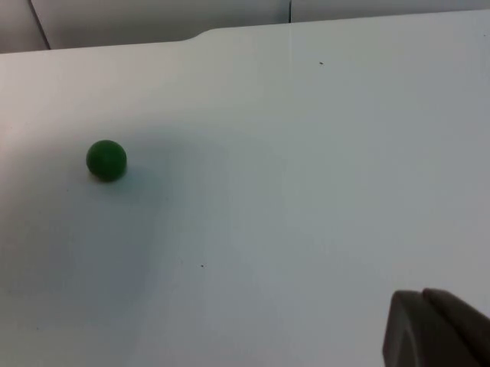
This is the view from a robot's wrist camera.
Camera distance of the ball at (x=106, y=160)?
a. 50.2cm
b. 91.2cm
a.
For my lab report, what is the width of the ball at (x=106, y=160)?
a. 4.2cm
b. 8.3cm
a.
